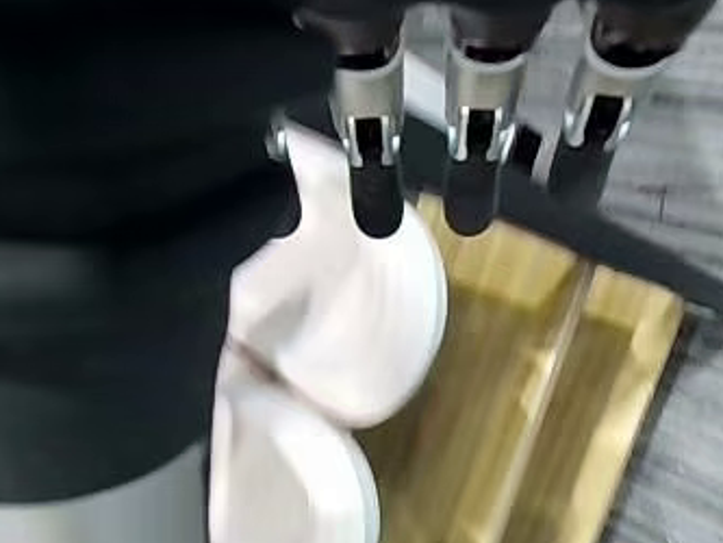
Kindly provide the distance between the point at (645, 322) and the point at (604, 148). I need it in centimetres. A rough figure will do.
=> Just about 45 centimeters.
Kindly provide the distance between the point at (268, 163) and the point at (652, 305). I need it in centimetres. A rough figure will do.
=> Just about 56 centimeters.
Kindly provide the distance between the point at (244, 444) and the point at (715, 444). I need it in centimetres. A rough figure will do.
=> Just about 48 centimeters.
Can you tell how far the point at (268, 163) is from the camera? I need it in centimetres. A rough figure will do.
=> The depth is 6 centimeters.
Which is at a greater distance from the camera, the point at (661, 85) or the point at (604, 148)?
=> The point at (661, 85) is the farther one.
Which of these is closer to the viewer: the point at (652, 305) or the point at (244, 444)?
=> The nearer one is the point at (244, 444).
What distance is the point at (645, 322) from the camera at? I need it in centimetres. A rough figure will do.
=> Close to 57 centimeters.
what is distance of the point at (715, 444) to the camera
I need it in centimetres. A rough figure will do.
=> Estimated at 61 centimeters.
